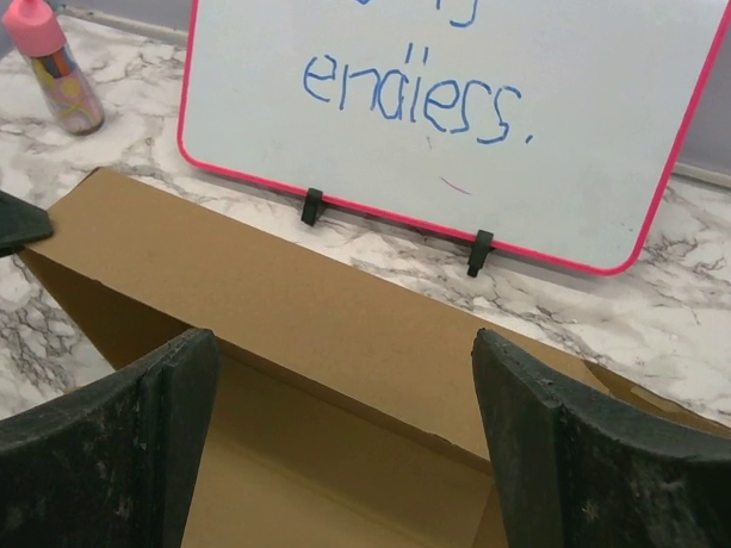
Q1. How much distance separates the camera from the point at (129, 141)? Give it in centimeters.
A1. 53.8 cm.

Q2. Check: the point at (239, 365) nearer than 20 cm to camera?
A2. No.

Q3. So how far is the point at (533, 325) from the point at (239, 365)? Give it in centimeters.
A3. 23.8 cm.

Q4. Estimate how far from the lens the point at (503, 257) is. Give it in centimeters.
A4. 46.0 cm.

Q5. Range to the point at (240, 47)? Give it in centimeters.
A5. 45.3 cm.

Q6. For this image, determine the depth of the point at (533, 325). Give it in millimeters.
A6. 424 mm.

